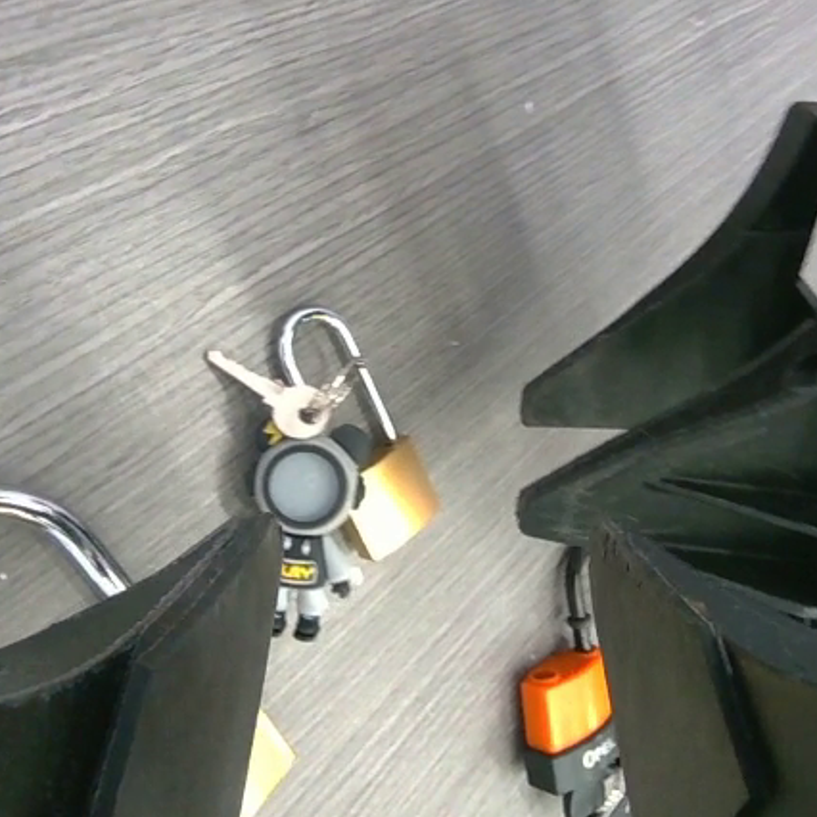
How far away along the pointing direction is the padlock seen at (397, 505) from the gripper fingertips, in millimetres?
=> 45
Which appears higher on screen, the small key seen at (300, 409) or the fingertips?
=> the small key seen at (300, 409)
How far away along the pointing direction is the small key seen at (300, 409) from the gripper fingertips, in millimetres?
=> 48
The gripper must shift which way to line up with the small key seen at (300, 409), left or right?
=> left
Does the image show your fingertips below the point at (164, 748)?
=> no
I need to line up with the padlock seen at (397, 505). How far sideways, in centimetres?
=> 1.2 left
